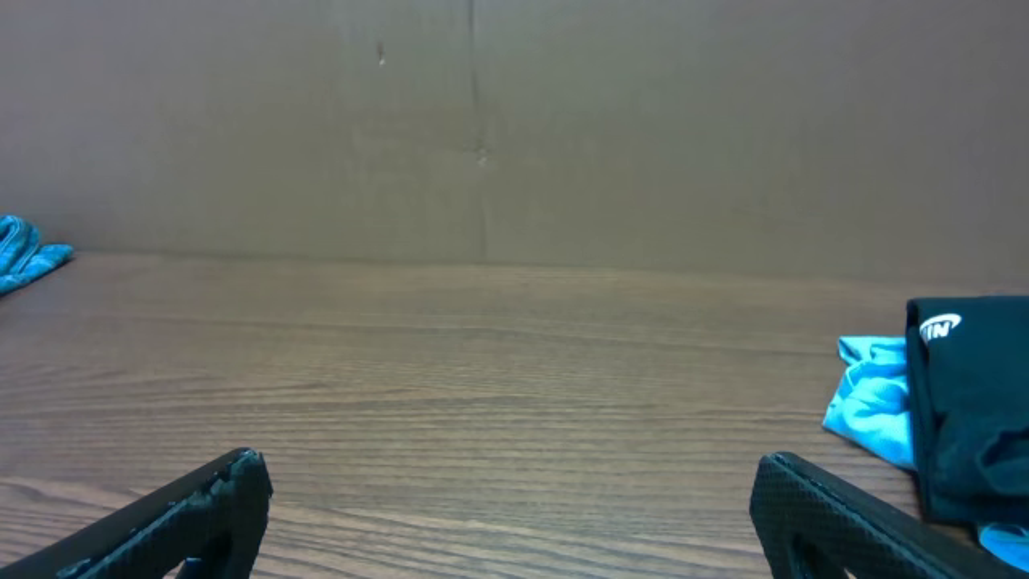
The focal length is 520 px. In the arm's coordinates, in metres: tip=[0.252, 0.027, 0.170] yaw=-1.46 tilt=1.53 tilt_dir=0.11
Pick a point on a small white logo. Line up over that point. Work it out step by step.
Small white logo: pixel (938, 327)
Where the gripper would land: below the picture
Offset right in the picture ≈ 0.285 m
Offset up in the picture ≈ 0.230 m
Picture right, in the arm's axes = (cos(yaw), sin(yaw)) = (cos(-1.46), sin(-1.46)) = (0.111, -0.994)
Picture up, in the arm's axes = (-sin(yaw), cos(yaw)) = (0.994, 0.111)
Move = offset right × picture right + offset up × picture up = 0.285 × (0.111, -0.994) + 0.230 × (0.994, 0.111) = (0.260, -0.258) m
New position = tip + move = (0.252, 0.027) + (0.260, -0.258) = (0.512, -0.231) m
Distance to move = √(0.260² + (-0.258)²) = 0.366 m
Lined up already (within 0.02 m)? 0.366 ≥ 0.02, so no
